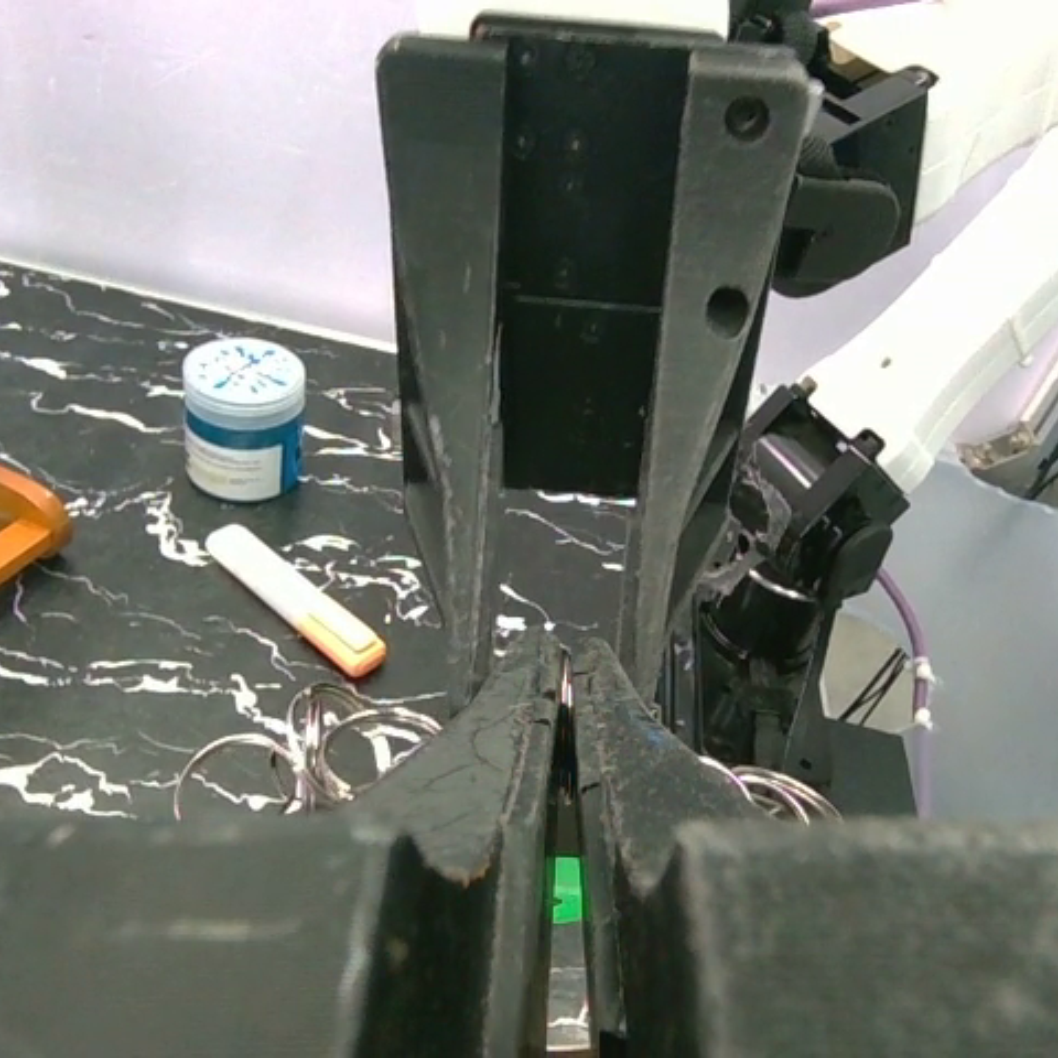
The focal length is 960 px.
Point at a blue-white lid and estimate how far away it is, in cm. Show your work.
Location: (243, 373)
Endpoints: (184, 382), (305, 382)
Apparent size = 305 - 184 = 121 px
True size ≈ 6.3 cm
Distance from the camera = focal length · true size / apparent size = 960 · 6.3 / 121 = 50.0 cm
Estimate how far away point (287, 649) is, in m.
0.471
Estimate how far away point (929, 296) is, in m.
0.435
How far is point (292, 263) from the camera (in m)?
0.712
